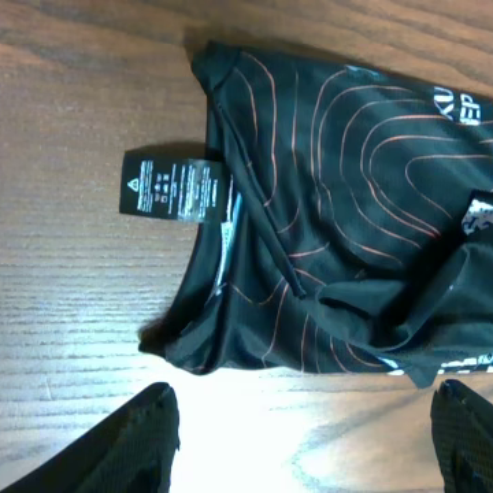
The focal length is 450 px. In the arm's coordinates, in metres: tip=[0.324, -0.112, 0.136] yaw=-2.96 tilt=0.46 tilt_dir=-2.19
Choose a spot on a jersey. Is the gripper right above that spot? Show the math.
Jersey: pixel (412, 233)
Where the gripper would land: (212, 275)
Error right in the picture ~ 0.109 m
Error up in the picture ~ 0.020 m
Picture right, in the arm's axes = (cos(yaw), sin(yaw)) = (cos(-2.96), sin(-2.96)) = (-0.984, -0.181)
Picture up, in the arm's axes = (-sin(yaw), cos(yaw)) = (0.181, -0.984)
Move = error right * picture right + error up * picture up = 0.109 * (-0.984, -0.181) + 0.020 * (0.181, -0.984) = (-0.104, -0.039) m
New position = tip + move = (0.324, -0.112) + (-0.104, -0.039) = (0.220, -0.151) m
Length of the move = sqrt((-0.104)**2 + (-0.039)**2) = 0.111 m
Lined up (within 0.02 m)? 0.111 >= 0.02, so no
